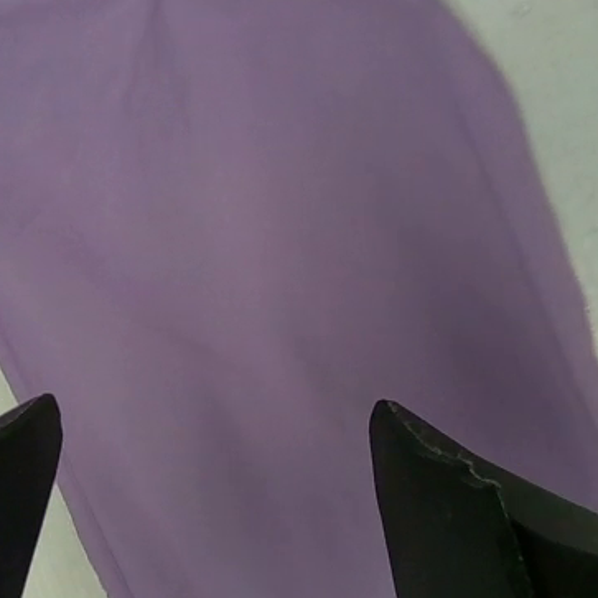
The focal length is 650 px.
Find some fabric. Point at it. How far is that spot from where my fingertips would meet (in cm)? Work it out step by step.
Where the fingertips would meet: pixel (213, 416), depth ≈ 14.9 cm
Fabric: pixel (224, 177), depth ≈ 26.8 cm
Forward = object depth − fingertip depth = 26.8 − 14.9 = 11.9 cm
Right of the fingertips ≈ 0.0 cm
Down from the fingertips ≈ -8.6 cm
Straight-line distance = √(forward² + right² + down²) = √(11.9² + 0.0² + (-8.6)²) = 14.7 cm
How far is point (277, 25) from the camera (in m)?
0.257
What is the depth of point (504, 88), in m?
0.230
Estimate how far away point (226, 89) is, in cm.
26.8
